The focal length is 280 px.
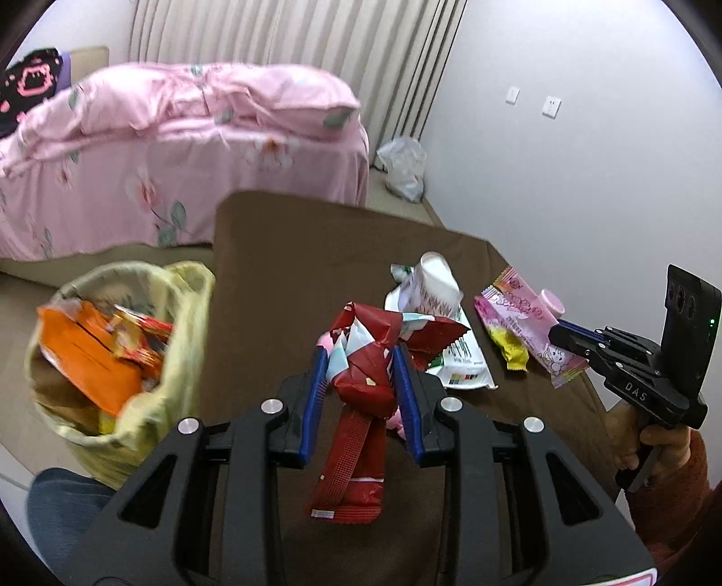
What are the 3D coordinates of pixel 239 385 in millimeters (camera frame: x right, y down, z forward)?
(-86, 71, 180)

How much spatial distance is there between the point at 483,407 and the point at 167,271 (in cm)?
36.5

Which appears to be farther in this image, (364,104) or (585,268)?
(364,104)

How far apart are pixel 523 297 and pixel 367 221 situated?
291 mm

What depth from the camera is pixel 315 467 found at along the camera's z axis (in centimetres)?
15.5

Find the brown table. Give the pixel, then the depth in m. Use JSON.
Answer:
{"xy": [289, 270], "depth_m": 0.291}

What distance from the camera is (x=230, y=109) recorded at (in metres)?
0.429

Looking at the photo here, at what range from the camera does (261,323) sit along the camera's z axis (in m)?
0.228

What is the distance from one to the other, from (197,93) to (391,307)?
61.2 cm

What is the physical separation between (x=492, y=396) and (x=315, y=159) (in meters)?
0.473

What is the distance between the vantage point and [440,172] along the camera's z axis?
1.701 meters

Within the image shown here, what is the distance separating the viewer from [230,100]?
0.412m

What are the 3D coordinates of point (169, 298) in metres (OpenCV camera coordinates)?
(-0.197, 0.011, 0.243)

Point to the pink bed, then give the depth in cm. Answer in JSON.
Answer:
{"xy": [180, 135], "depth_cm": 39.7}

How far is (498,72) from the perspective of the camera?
3.327 ft

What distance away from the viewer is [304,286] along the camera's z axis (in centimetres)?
28.1

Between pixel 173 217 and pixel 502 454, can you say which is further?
pixel 173 217

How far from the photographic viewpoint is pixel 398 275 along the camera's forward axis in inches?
12.77

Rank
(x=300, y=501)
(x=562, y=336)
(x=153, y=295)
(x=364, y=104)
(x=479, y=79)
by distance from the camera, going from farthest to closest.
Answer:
(x=364, y=104)
(x=479, y=79)
(x=153, y=295)
(x=562, y=336)
(x=300, y=501)
